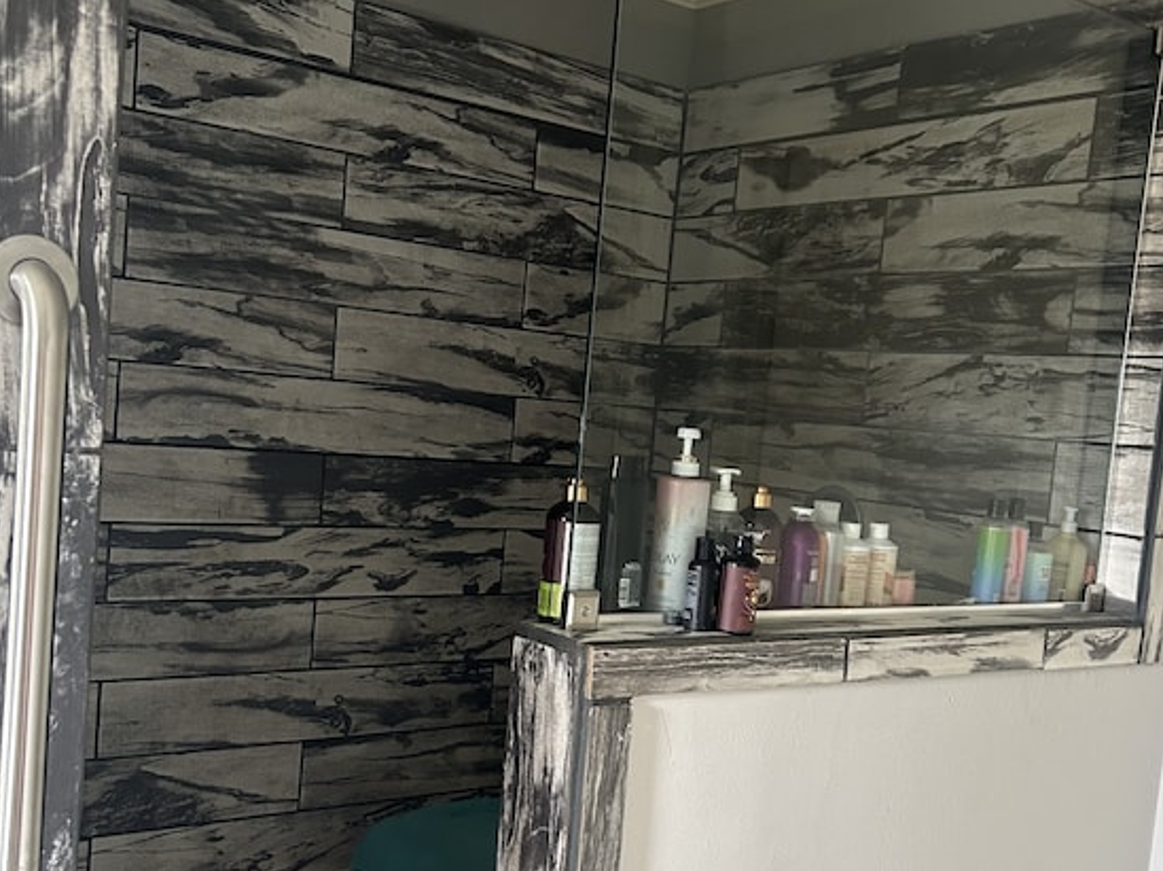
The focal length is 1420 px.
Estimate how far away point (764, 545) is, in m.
1.800
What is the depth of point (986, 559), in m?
2.156
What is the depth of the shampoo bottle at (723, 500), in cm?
174.4
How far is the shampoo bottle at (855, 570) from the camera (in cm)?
194.7
